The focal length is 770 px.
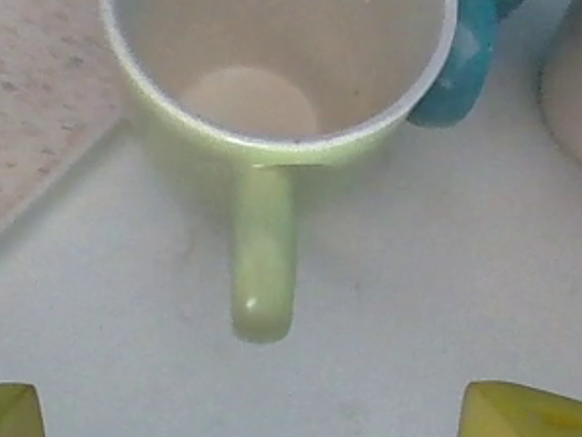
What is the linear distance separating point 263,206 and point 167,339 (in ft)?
0.313

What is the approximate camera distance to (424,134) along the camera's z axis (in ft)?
0.916

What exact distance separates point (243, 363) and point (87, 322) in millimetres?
52

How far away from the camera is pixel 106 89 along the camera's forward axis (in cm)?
27.1

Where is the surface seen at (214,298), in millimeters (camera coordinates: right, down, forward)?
(-25, 26, 253)

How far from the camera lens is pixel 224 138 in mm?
160

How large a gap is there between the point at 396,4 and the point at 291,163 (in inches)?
2.15

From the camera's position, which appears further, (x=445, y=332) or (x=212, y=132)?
(x=445, y=332)

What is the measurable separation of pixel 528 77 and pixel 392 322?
10.8 cm

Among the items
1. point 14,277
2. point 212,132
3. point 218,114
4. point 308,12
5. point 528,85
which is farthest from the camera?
point 528,85

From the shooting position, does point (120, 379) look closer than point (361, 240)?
Yes

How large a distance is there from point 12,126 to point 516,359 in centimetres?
18.8

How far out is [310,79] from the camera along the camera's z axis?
0.869 feet

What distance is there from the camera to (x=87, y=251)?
9.89 inches

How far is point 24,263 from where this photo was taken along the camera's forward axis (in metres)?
0.248

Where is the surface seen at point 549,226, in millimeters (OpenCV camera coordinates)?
(90, 2, 276)

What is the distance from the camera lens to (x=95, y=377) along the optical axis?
0.793 ft

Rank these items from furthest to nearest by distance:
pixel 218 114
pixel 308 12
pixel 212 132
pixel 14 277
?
pixel 218 114 > pixel 14 277 > pixel 308 12 > pixel 212 132

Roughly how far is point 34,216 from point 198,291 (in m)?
0.060

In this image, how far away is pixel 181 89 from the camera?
0.268m

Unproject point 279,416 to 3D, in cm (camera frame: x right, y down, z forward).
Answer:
(-0.4, 6.1, 24.6)

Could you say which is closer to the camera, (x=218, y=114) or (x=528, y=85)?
(x=218, y=114)

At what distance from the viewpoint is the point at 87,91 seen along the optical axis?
270mm
